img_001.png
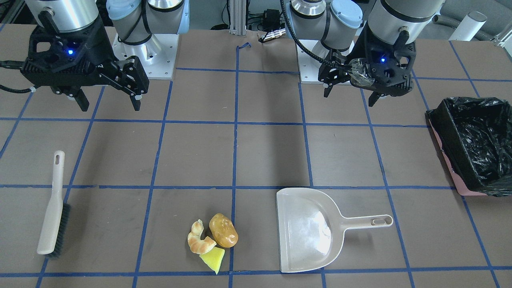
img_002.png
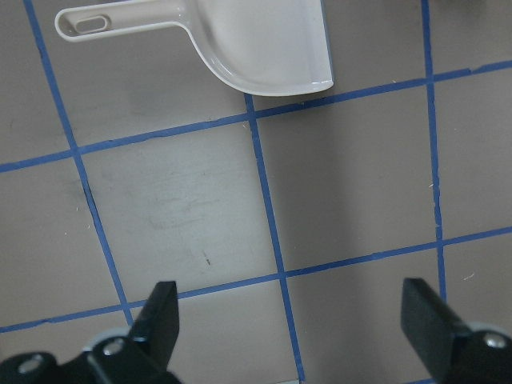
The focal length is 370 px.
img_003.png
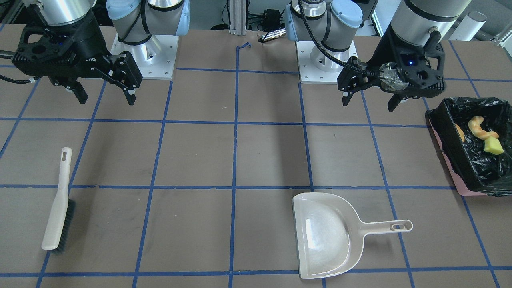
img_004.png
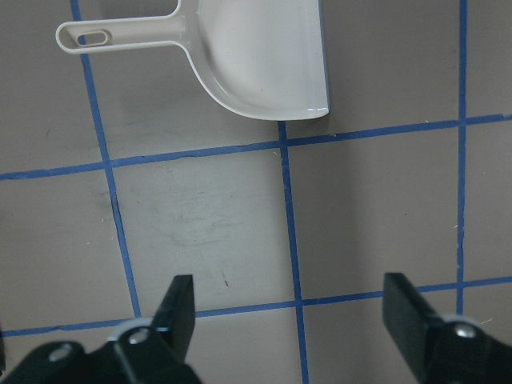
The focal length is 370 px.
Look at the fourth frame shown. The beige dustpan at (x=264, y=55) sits 37.5 centimetres from the gripper's fingertips.
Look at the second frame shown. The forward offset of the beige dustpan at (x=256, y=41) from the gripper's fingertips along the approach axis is 34.2 centimetres.
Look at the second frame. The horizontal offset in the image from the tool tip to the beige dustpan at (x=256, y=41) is 2.7 centimetres left.
